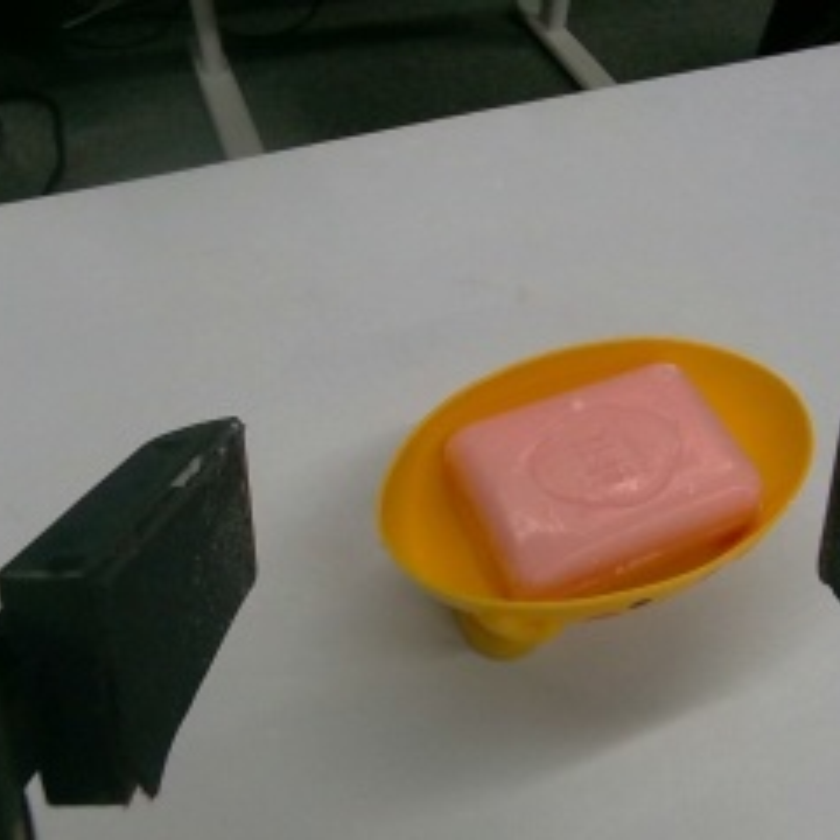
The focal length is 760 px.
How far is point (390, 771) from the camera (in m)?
0.208
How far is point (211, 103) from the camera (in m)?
1.487
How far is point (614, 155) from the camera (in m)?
0.375
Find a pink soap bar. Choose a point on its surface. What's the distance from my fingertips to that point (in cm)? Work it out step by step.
Where the fingertips would meet: pixel (530, 470), depth ≈ 11.4 cm
Pink soap bar: pixel (607, 477), depth ≈ 20.1 cm
Forward = object depth − fingertip depth = 20.1 − 11.4 = 8.7 cm
Right of the fingertips ≈ 2.8 cm
Down from the fingertips ≈ 0.8 cm
Straight-line distance = √(forward² + right² + down²) = √(8.7² + 2.8² + 0.8²) = 9.2 cm
